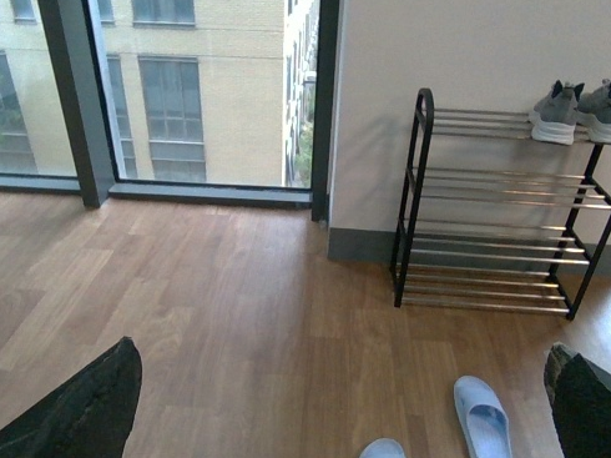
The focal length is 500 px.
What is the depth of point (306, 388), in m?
1.034
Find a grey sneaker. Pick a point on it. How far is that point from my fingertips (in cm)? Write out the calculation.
Where the fingertips would meet: pixel (337, 356), depth: about 10.2 cm
Grey sneaker: pixel (553, 116), depth: about 101.6 cm
Ahead = object depth - fingertip depth = 101.6 - 10.2 = 91.4 cm
Right of the fingertips: about 52.4 cm
Down from the fingertips: about -29.8 cm
Total distance = sqrt(ahead^2 + right^2 + down^2) = sqrt(91.4^2 + 52.4^2 + (-29.8)^2) = 109.5 cm
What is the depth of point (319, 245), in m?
1.526
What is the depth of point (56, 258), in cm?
146.4
